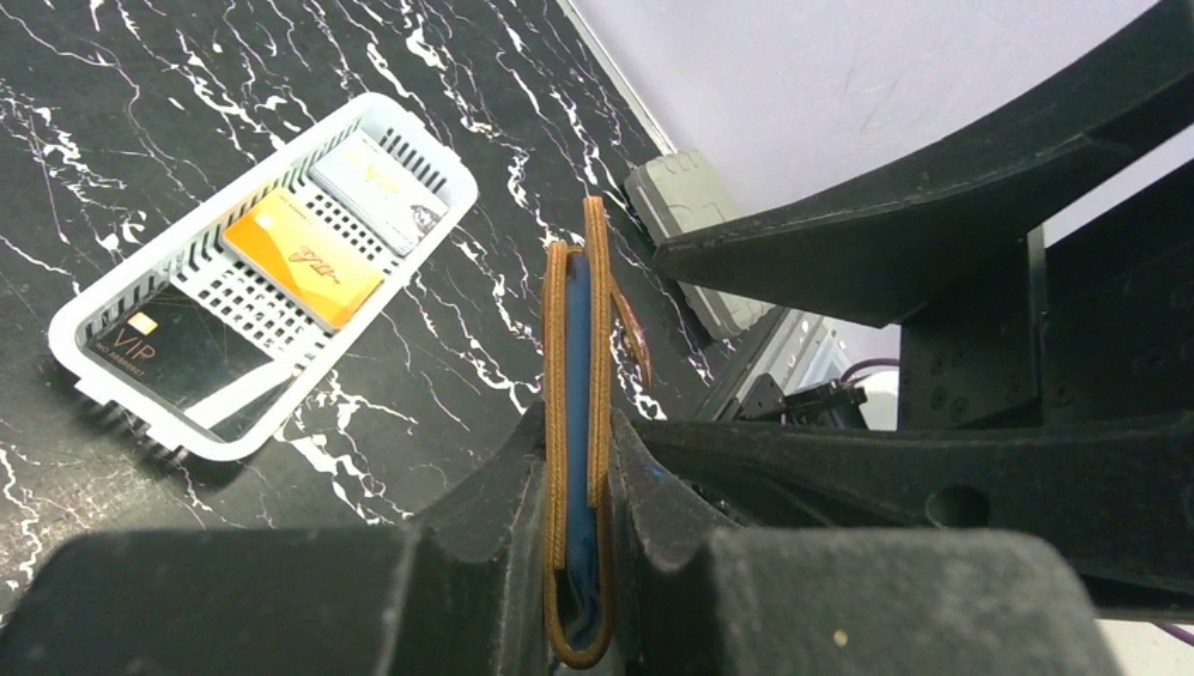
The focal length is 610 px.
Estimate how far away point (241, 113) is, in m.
0.408
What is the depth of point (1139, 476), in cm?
8.4
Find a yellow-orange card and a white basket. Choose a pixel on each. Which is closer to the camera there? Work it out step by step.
Yellow-orange card: pixel (279, 238), depth ≈ 37.5 cm
White basket: pixel (185, 257), depth ≈ 33.8 cm
Depths: 33.8 < 37.5
Closer: white basket
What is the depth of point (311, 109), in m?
0.445
